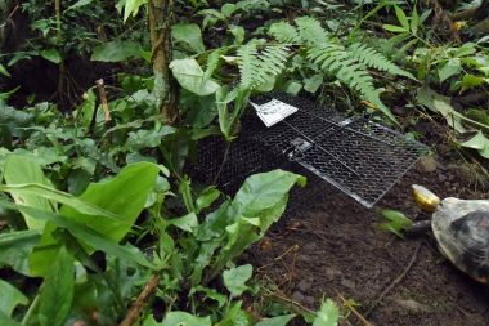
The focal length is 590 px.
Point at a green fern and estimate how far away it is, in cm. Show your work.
Position in the image: (339, 58)
Endpoints: (274, 23), (413, 77)
Size in pixels = sqrt((413 - 274)**2 + (77 - 23)**2) = 149 px
Physical size ~ 23.4 cm
Depth = focal length * physical size / size in pixels = 590 * 23.4 / 149 = 92.7 cm
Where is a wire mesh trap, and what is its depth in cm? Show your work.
Position in the image: (310, 150)
Endpoints: (200, 144), (421, 155)
Size in pixels = sqrt((421 - 200)**2 + (155 - 144)**2) = 221 px
Physical size ~ 37.1 cm
Depth = focal length * physical size / size in pixels = 590 * 37.1 / 221 = 99.0 cm
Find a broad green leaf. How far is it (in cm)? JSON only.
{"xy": [81, 236], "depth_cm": 61.1}
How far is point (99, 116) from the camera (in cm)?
92.3
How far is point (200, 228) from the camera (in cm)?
75.8
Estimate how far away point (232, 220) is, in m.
0.76
